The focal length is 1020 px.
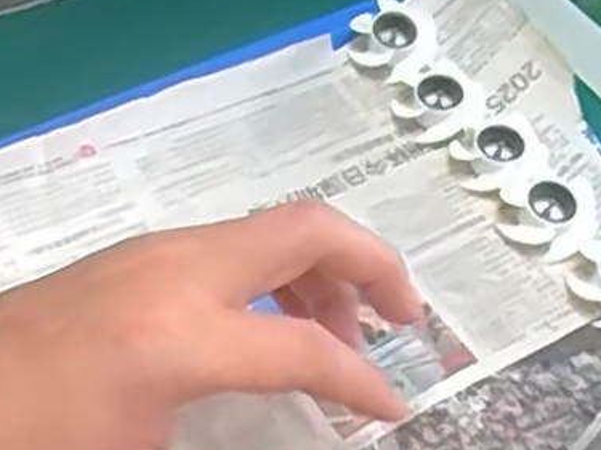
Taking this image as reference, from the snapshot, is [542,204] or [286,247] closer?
[286,247]

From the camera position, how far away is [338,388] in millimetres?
292

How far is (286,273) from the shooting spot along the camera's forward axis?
0.294 metres

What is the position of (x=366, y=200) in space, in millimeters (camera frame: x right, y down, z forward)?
(30, -11, 472)

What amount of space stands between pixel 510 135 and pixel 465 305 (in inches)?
3.57

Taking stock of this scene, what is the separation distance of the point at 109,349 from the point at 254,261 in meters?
0.047

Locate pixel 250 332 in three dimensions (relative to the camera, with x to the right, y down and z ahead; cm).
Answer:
(-1.3, 2.9, 27.9)

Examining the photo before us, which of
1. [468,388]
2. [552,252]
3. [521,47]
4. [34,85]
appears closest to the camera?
[468,388]

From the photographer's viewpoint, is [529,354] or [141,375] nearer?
[141,375]

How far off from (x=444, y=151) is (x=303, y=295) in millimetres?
181

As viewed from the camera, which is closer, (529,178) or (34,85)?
(529,178)

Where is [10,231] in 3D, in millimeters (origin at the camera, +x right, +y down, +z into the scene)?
(-122, 3, 438)

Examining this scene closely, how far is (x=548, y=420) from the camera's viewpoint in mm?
397

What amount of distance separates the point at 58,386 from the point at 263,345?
0.055 metres

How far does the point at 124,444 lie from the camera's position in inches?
10.98

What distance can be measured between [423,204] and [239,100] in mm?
106

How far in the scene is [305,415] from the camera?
0.386m

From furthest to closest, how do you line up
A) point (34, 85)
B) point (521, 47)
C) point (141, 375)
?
point (34, 85) > point (521, 47) > point (141, 375)

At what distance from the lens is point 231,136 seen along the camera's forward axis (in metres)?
0.491

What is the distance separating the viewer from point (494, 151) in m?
0.476

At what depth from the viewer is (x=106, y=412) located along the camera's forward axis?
0.273 meters

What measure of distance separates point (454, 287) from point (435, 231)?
0.030 meters

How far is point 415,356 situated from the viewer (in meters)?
0.412
